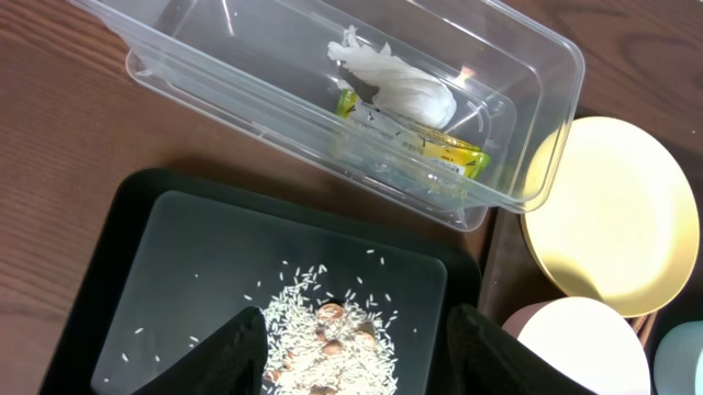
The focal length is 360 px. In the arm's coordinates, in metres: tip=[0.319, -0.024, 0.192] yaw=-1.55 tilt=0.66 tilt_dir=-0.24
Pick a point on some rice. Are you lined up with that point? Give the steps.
Rice: pixel (335, 336)
Going straight down, the gripper lands at: (302, 283)
Gap right in the picture: about 0.027 m
Gap up in the picture: about -0.041 m
Picture right, in the arm's axes = (cos(yaw), sin(yaw)) = (cos(-1.55), sin(-1.55)) = (0.021, -1.000)
Picture up, in the arm's axes = (-sin(yaw), cos(yaw)) = (1.000, 0.021)
Move = gap right * picture right + gap up * picture up = 0.027 * (0.021, -1.000) + (-0.041) * (1.000, 0.021) = (-0.040, -0.028) m
Target = tip + move = (0.319, -0.024) + (-0.040, -0.028) = (0.279, -0.052) m
Distance to move = sqrt((-0.040)^2 + (-0.028)^2) = 0.049 m
Lined up (within 0.02 m)? 0.049 >= 0.02, so no
